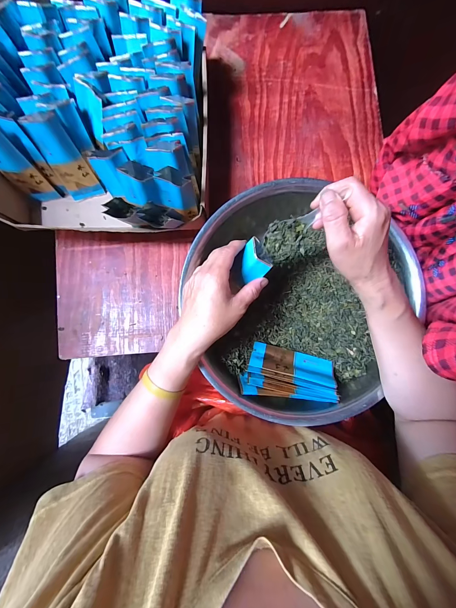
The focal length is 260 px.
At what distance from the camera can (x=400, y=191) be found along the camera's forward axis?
1.256ft

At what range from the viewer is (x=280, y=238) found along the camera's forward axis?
12.01 inches

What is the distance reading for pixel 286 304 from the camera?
42.3cm

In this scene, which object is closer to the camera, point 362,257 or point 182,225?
point 362,257

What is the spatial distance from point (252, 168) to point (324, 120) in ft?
0.539

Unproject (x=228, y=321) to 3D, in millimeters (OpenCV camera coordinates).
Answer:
(1, 21, 311)

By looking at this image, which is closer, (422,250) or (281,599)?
(281,599)

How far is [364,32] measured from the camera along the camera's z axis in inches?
19.39

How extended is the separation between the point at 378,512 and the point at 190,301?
0.272m

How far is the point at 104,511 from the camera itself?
23.9cm

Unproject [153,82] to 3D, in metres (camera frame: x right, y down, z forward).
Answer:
(-0.104, -0.313, 0.372)

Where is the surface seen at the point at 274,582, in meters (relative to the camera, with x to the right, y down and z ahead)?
(0.035, 0.207, 0.191)

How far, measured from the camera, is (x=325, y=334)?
1.292 ft

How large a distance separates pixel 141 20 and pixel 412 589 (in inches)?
27.30

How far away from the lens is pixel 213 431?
12.44 inches

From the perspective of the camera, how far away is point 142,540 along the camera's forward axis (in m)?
0.203

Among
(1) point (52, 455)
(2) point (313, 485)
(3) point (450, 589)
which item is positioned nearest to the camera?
(3) point (450, 589)

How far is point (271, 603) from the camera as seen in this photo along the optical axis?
0.180m

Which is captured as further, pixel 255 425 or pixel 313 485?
pixel 255 425

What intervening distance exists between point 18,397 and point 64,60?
716 mm

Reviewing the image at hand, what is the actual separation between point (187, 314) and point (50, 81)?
0.389m

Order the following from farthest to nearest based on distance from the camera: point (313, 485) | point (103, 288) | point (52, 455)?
point (52, 455), point (103, 288), point (313, 485)

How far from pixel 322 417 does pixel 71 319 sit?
427mm
